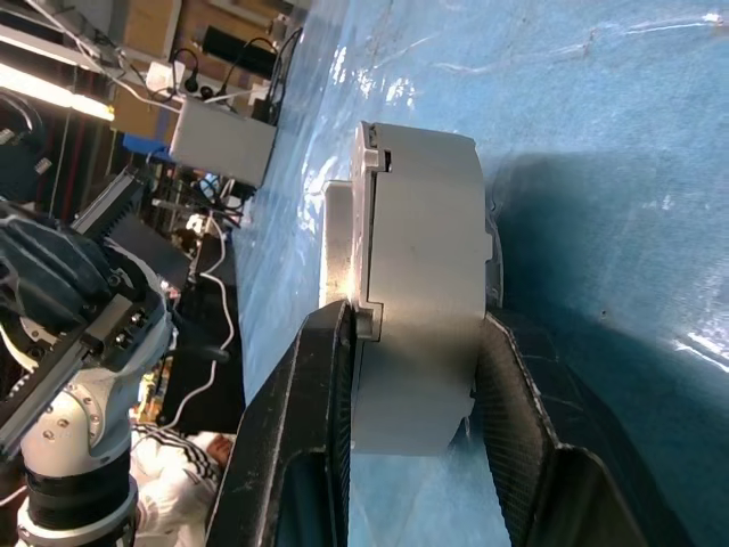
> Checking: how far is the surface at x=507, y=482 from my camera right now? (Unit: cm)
7.2 centimeters
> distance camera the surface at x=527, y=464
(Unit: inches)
2.5 inches
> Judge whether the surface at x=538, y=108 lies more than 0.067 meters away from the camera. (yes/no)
yes
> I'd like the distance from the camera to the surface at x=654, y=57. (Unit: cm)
9.3 centimeters
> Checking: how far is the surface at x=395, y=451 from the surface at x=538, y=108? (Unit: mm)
99 millimeters
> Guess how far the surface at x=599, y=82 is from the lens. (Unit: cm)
10.6 centimeters
